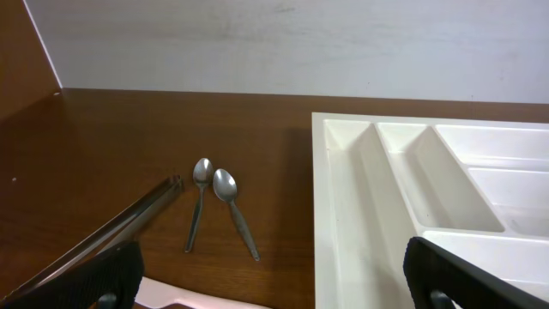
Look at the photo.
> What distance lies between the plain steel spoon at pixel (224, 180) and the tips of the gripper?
~0.260 metres
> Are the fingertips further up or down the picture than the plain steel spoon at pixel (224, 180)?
down
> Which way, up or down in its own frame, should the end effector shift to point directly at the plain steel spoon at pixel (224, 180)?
down
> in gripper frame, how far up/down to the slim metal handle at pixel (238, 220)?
0.137 metres down
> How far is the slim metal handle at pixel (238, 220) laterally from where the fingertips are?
0.042 metres left
